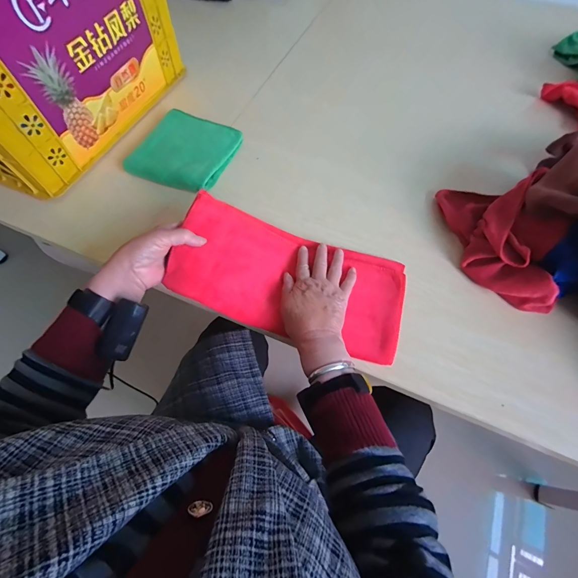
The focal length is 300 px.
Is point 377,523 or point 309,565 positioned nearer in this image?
point 309,565

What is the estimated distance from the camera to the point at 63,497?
17.7 centimetres

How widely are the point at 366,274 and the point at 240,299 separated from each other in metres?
0.192

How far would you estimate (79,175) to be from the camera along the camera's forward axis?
57.6 centimetres

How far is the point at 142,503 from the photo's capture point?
0.181 m

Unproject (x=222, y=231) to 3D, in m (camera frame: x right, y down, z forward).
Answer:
(-0.093, -0.081, 0.422)

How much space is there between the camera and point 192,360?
0.575 metres

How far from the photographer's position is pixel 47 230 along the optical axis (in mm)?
521

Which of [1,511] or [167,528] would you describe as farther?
[167,528]

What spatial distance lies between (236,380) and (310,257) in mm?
259

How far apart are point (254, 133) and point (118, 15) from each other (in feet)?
0.981

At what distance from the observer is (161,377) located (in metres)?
0.706

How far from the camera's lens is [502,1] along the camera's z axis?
0.885m

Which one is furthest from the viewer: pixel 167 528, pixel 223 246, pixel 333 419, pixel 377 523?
pixel 223 246

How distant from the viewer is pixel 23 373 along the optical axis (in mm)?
330

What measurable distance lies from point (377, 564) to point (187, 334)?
59.6 centimetres

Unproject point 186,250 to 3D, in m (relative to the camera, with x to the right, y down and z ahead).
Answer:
(-0.133, -0.049, 0.388)

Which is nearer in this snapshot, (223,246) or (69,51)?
(223,246)

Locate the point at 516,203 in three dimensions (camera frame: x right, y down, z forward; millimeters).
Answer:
(345, -130, 456)

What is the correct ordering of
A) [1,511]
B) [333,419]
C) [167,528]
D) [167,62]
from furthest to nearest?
[167,62] > [333,419] > [167,528] > [1,511]

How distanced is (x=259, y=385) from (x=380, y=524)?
13.65 inches

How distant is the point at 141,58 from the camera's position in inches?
24.28

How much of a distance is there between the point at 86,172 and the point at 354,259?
0.533 metres
